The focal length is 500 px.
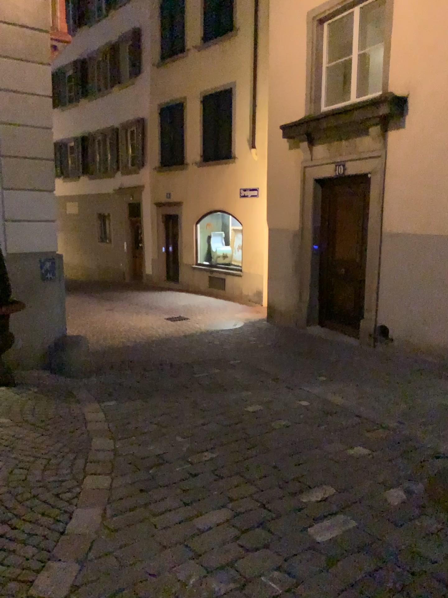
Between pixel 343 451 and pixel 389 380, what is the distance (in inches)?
72.5

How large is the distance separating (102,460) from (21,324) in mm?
2134

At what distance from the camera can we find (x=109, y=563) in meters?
2.14

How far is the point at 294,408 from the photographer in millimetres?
4191

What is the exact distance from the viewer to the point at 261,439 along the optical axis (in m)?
3.55

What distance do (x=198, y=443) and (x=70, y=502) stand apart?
107 cm

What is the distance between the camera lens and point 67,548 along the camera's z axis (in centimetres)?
222

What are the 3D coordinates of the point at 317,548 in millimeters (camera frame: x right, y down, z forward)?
(425, 1155, 2232)

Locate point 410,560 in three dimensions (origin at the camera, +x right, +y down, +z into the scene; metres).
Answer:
(0.81, 1.16, 2.15)

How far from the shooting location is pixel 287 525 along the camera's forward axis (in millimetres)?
2418

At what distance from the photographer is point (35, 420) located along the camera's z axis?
377 centimetres

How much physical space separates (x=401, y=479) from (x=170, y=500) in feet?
4.47

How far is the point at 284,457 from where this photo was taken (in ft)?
10.6

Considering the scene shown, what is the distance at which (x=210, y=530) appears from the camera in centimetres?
239

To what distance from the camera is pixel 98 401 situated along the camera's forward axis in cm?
437

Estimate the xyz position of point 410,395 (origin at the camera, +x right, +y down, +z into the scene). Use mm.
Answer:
(1715, 934, 4527)
